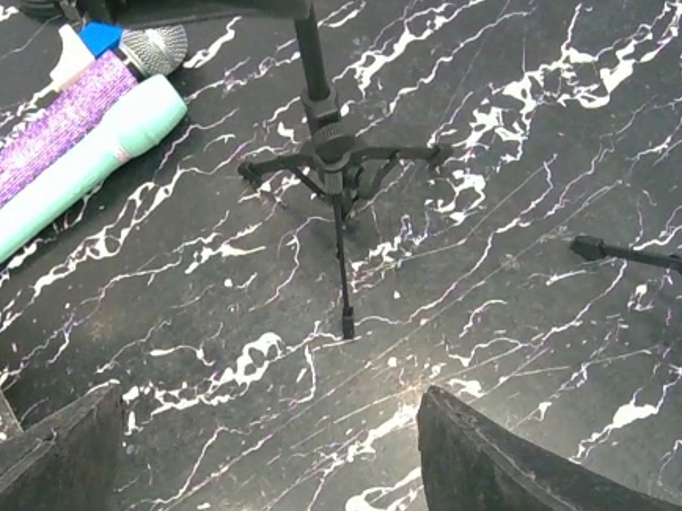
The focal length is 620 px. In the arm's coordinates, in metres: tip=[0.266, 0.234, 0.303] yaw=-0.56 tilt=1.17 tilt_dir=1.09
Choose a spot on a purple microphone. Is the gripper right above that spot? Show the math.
Purple microphone: at (145, 54)
Spot straight below the gripper: (351, 471)
Gap right in the image ≈ -0.150 m
Gap up in the image ≈ 0.322 m
Image right, in the arm's axes = (cos(yaw), sin(yaw)) = (cos(-0.56), sin(-0.56)) = (0.847, -0.531)
Image up, in the arm's axes = (-sin(yaw), cos(yaw)) = (0.531, 0.847)
Move = gap right × image right + gap up × image up = -0.150 × (0.847, -0.531) + 0.322 × (0.531, 0.847) = (0.044, 0.352) m
Goal = tip + move = (0.266, 0.234) + (0.044, 0.352) = (0.310, 0.586) m
Length of the move = √(0.044² + 0.352²) = 0.355 m
Lined up (within 0.02 m)? 0.355 ≥ 0.02, so no
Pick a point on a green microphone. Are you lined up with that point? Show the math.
Green microphone: at (150, 112)
Spot straight below the gripper: (351, 471)
Gap right in the image ≈ -0.145 m
Gap up in the image ≈ 0.270 m
Image right, in the arm's axes = (cos(yaw), sin(yaw)) = (cos(-0.56), sin(-0.56)) = (0.847, -0.531)
Image up, in the arm's axes = (-sin(yaw), cos(yaw)) = (0.531, 0.847)
Move = gap right × image right + gap up × image up = -0.145 × (0.847, -0.531) + 0.270 × (0.531, 0.847) = (0.021, 0.306) m
Goal = tip + move = (0.266, 0.234) + (0.021, 0.306) = (0.287, 0.540) m
Length of the move = √(0.021² + 0.306²) = 0.307 m
Lined up (within 0.02 m)? 0.307 ≥ 0.02, so no
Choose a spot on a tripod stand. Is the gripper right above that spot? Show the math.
Tripod stand: at (333, 156)
Spot straight below the gripper: (351, 471)
Gap right in the image ≈ 0.003 m
Gap up in the image ≈ 0.172 m
Image right, in the arm's axes = (cos(yaw), sin(yaw)) = (cos(-0.56), sin(-0.56)) = (0.847, -0.531)
Image up, in the arm's axes = (-sin(yaw), cos(yaw)) = (0.531, 0.847)
Move = gap right × image right + gap up × image up = 0.003 × (0.847, -0.531) + 0.172 × (0.531, 0.847) = (0.094, 0.144) m
Goal = tip + move = (0.266, 0.234) + (0.094, 0.144) = (0.360, 0.378) m
Length of the move = √(0.094² + 0.144²) = 0.172 m
Lined up (within 0.02 m)? 0.172 ≥ 0.02, so no
